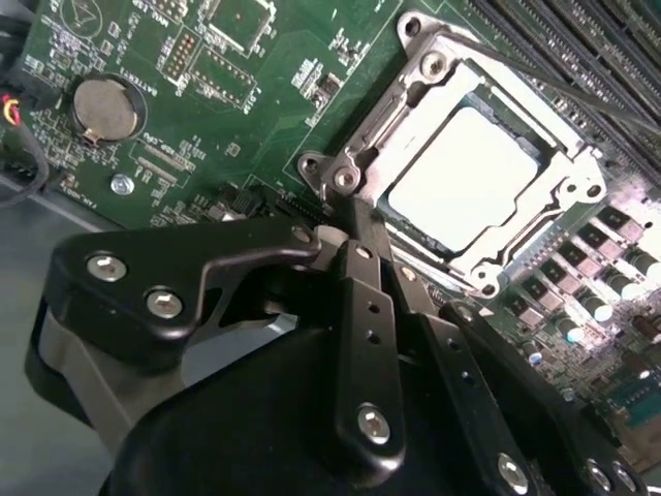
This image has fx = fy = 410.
Reading the scene right to left like a line of text, which comes first, the coin battery seen at column 104, row 109 or the metal-framed socket?
the metal-framed socket
Would shifting the coin battery seen at column 104, row 109 to the left, in the camera's view, reduce its clearance from the metal-framed socket?
no
